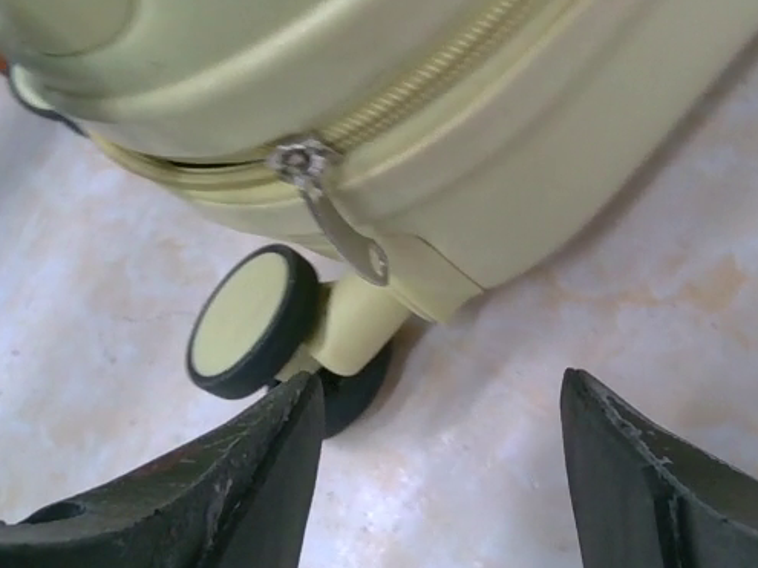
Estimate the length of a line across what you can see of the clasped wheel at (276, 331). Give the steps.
True size: about 6.6 cm
Edge pixels: (207, 302), (384, 378)
Size in the image = sqrt((384 - 207)^2 + (378 - 302)^2) = 193 px
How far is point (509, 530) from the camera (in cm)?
20.3
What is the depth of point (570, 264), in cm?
23.0
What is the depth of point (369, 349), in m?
0.216
